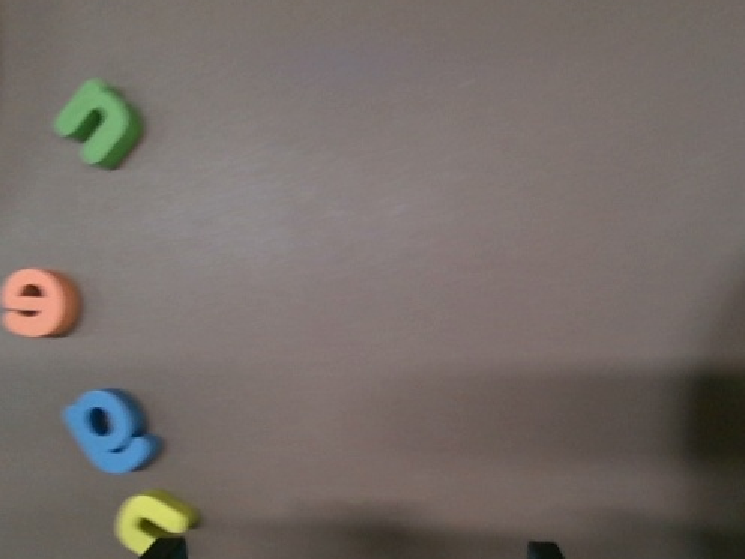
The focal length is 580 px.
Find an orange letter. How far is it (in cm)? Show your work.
Pixel: (41, 299)
Edges: (0, 302), (78, 302)
Size in pixels = 78 - 0 = 78 px
Actual size ≈ 2.9 cm
Distance from the camera = focal length × actual size / size in pixels = 580 × 2.9 / 78 = 21.6 cm
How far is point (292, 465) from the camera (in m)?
0.22
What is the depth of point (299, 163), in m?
0.21
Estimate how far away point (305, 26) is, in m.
0.20
